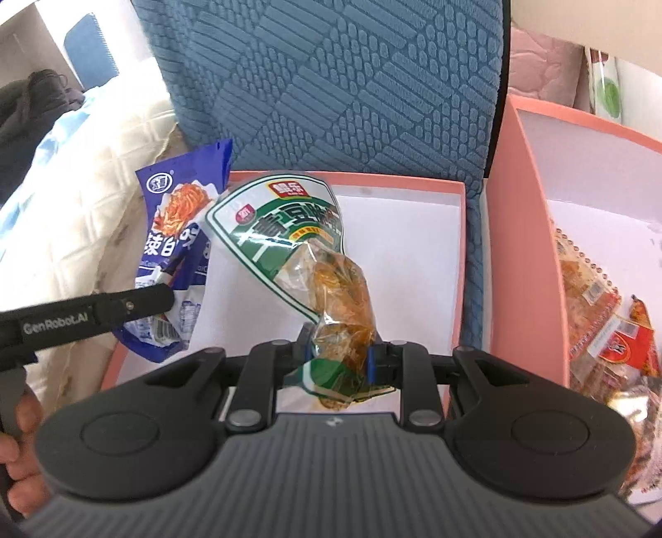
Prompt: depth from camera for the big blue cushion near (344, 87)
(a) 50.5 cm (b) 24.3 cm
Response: (b)

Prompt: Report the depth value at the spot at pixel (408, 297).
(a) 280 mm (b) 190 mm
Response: (a)

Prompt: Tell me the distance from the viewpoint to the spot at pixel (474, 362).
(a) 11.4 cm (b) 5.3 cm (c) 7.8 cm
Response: (c)

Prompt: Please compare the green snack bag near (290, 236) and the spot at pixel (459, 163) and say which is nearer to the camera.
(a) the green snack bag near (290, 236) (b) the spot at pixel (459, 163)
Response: (a)

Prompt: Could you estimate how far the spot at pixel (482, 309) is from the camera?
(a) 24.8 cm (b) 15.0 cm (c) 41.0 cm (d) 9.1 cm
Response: (a)

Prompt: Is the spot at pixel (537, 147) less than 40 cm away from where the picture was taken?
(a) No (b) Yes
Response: (b)

